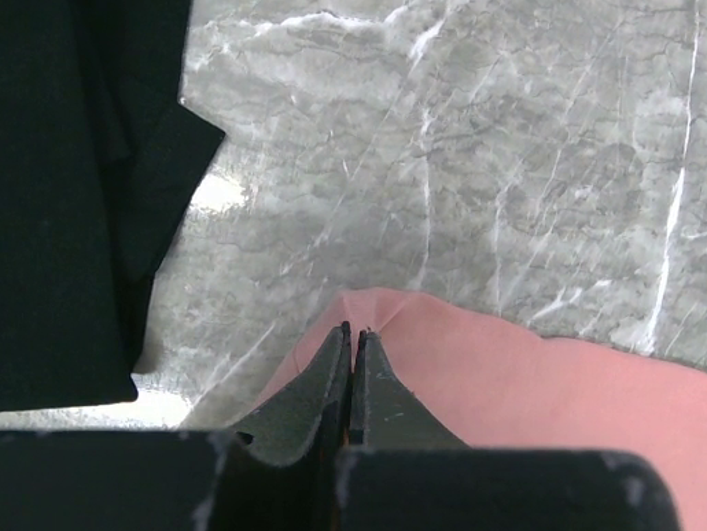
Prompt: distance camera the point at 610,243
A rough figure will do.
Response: roughly 25 cm

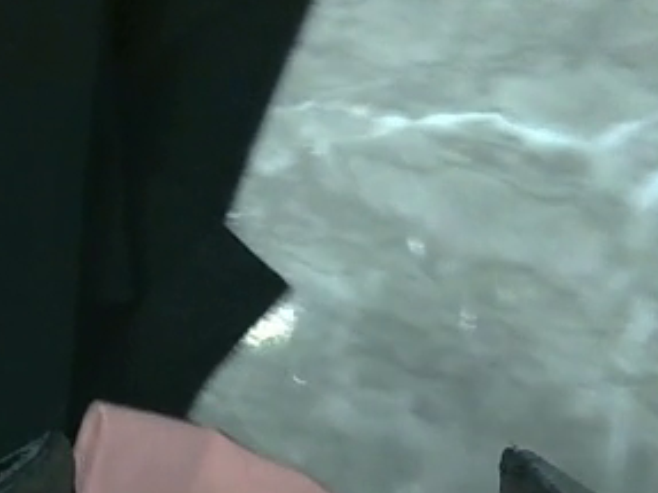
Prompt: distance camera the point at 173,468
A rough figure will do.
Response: roughly 20 cm

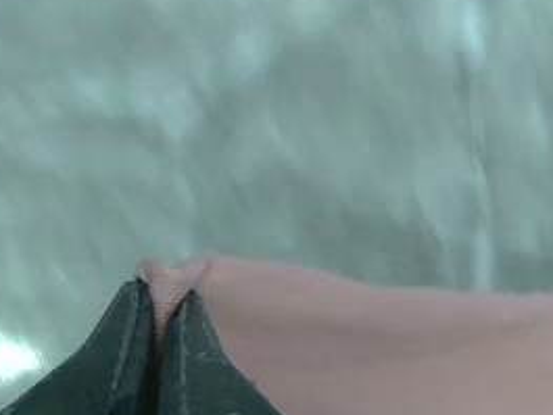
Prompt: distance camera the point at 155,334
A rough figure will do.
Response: roughly 12 cm

